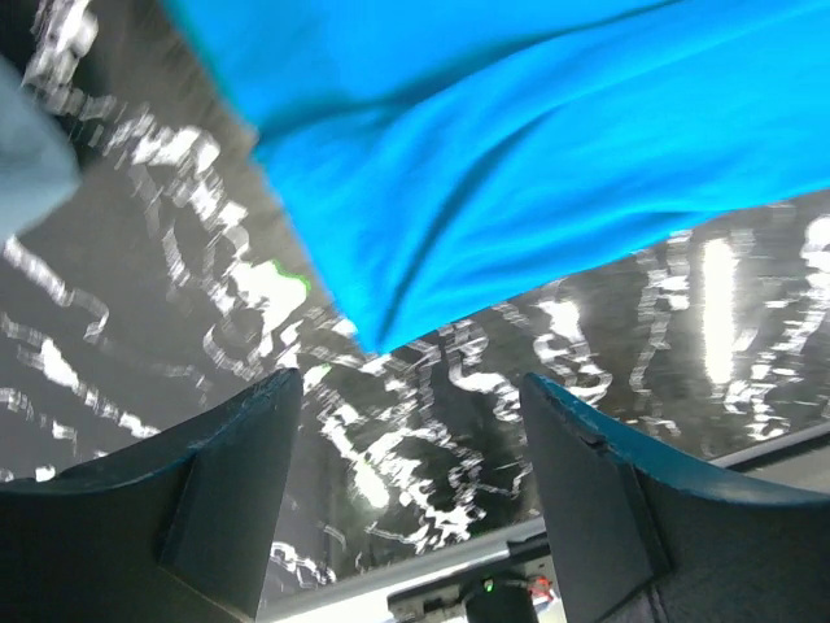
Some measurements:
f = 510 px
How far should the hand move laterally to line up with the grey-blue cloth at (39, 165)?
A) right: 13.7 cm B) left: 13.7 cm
B

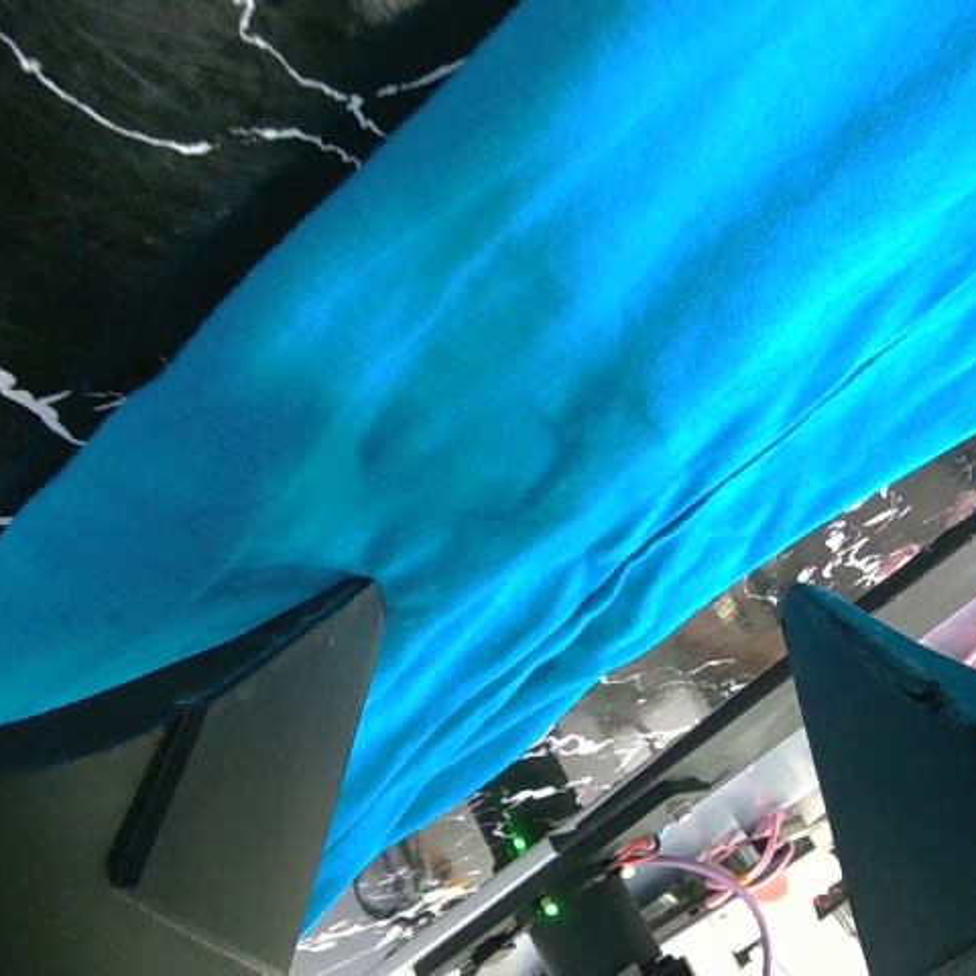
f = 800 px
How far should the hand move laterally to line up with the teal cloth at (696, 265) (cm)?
Right: 1.9 cm

